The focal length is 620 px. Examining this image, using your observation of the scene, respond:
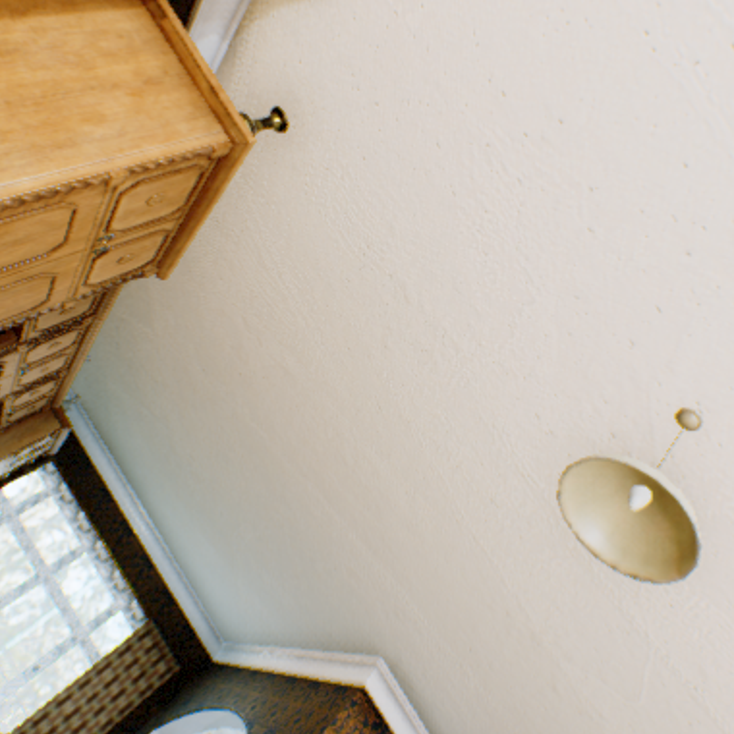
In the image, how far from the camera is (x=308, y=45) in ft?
9.75

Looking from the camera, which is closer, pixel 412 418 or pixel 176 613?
pixel 412 418

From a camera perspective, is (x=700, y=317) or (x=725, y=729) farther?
(x=725, y=729)

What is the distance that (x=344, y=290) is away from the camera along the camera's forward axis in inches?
146

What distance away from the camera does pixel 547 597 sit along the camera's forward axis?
373 cm

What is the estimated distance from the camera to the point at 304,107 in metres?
3.21

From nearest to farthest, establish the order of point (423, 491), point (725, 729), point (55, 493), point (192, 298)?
1. point (725, 729)
2. point (423, 491)
3. point (192, 298)
4. point (55, 493)

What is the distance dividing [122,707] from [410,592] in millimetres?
5375

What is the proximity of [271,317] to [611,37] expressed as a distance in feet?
9.84

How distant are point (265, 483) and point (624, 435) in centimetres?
374

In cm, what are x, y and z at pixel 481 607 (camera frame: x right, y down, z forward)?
(77, 154, 427)

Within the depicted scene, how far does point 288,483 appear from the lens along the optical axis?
548cm

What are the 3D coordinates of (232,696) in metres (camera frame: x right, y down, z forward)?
(-1.44, 3.55, 7.50)

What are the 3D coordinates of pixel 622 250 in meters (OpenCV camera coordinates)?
(1.02, -0.47, 2.34)

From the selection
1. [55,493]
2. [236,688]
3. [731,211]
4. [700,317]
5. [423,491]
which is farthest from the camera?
[55,493]

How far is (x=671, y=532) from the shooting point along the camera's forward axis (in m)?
2.16

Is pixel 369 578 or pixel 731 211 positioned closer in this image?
pixel 731 211

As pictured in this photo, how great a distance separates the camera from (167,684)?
8.78 meters

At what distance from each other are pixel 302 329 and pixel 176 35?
206 centimetres

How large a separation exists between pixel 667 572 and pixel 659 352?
2.72ft

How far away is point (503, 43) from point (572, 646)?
131 inches

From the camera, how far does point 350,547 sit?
521 centimetres

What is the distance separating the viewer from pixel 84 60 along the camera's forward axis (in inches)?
94.3
